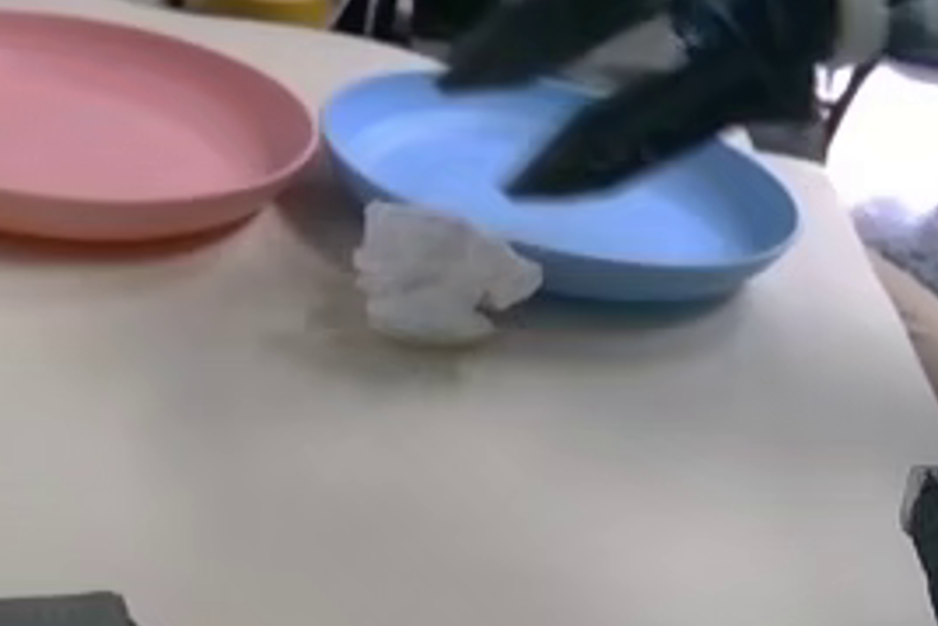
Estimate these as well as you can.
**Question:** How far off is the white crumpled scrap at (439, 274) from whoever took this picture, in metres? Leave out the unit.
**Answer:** 0.448

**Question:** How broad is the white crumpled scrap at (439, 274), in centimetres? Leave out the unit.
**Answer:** 5.6

